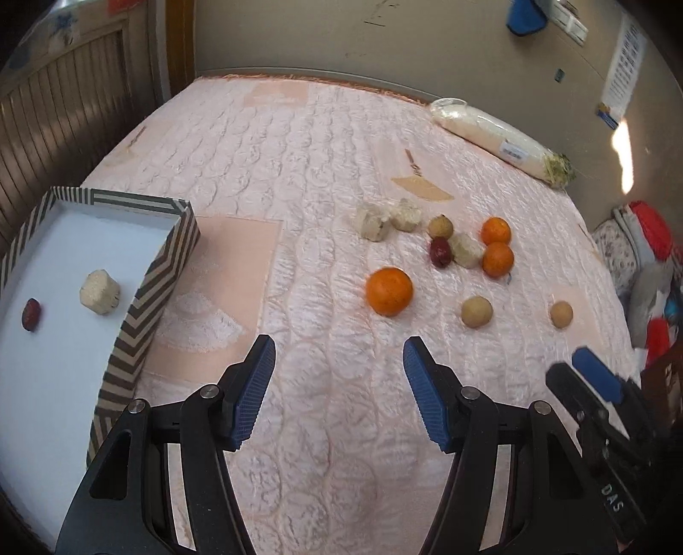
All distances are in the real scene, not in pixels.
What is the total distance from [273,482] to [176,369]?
88 millimetres

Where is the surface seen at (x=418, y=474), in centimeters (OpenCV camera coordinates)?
(5.0, 12.0, 12.3)

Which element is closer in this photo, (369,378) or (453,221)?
(369,378)

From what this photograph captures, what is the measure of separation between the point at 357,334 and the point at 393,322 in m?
0.027

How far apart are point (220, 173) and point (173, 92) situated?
53.3 centimetres

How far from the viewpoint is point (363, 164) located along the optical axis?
0.273 meters

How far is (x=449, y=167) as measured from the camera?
31.4 cm

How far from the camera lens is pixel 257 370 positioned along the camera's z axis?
0.092 m

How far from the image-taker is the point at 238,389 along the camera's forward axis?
77 millimetres

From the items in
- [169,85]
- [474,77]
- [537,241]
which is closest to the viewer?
[537,241]

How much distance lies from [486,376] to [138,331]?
23.6cm

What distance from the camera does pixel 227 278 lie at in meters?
0.171

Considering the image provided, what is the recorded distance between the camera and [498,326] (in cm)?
19.0

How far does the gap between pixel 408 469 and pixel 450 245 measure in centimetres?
18.0

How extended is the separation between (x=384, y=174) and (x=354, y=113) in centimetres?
16.8

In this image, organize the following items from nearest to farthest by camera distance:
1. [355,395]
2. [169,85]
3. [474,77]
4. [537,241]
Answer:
1. [355,395]
2. [537,241]
3. [169,85]
4. [474,77]

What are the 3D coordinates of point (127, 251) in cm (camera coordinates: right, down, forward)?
(-17.1, -2.2, 16.4)

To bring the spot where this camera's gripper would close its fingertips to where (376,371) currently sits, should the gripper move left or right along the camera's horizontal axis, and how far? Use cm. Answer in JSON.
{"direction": "right", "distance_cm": 2.5}

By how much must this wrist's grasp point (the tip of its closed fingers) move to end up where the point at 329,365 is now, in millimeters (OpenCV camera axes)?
(-5, 18, 23)

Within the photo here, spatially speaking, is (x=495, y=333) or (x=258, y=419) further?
(x=495, y=333)

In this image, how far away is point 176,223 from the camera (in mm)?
143

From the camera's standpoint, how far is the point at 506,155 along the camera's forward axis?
360 millimetres

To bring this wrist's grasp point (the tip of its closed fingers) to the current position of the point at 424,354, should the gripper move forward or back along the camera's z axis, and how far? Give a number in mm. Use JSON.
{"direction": "back", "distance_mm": 30}

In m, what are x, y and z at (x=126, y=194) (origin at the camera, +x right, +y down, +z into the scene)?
(-0.169, -0.068, 0.152)

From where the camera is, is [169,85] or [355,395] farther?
[169,85]

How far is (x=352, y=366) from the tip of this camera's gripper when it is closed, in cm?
3.3

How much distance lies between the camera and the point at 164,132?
10.45 inches
